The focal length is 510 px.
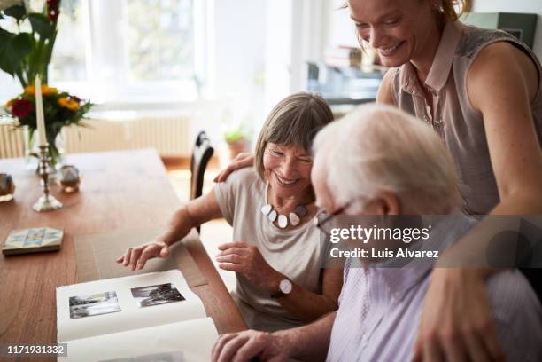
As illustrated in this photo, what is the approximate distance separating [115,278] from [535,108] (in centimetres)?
107

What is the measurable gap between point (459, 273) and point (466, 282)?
0.01 meters

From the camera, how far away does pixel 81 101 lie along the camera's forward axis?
233 centimetres

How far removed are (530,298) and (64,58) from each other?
207 inches

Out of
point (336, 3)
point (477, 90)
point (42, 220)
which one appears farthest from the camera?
point (336, 3)

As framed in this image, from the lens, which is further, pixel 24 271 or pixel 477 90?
pixel 24 271

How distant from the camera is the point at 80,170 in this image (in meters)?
2.47

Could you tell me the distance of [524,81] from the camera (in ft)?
3.25

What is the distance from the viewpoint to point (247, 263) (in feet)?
4.03

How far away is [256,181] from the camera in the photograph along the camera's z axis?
5.27 ft

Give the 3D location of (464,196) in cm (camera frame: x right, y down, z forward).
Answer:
(47, 4, 124)

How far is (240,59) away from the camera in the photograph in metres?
5.52

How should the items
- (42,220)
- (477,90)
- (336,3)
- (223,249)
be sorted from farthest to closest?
(336,3)
(42,220)
(223,249)
(477,90)

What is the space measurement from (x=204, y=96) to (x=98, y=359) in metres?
4.86

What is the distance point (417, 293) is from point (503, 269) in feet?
0.58

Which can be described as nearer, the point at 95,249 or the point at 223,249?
the point at 223,249

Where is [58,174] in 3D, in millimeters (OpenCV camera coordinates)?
(-946, -30, 2266)

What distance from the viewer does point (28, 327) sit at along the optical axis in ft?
3.60

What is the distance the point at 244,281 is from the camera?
1525 mm

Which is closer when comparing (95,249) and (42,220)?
(95,249)

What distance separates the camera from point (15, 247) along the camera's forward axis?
1488mm

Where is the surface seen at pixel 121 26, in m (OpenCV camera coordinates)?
(-1.51, -1.56, 5.16)

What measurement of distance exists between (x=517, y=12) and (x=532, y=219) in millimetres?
1585
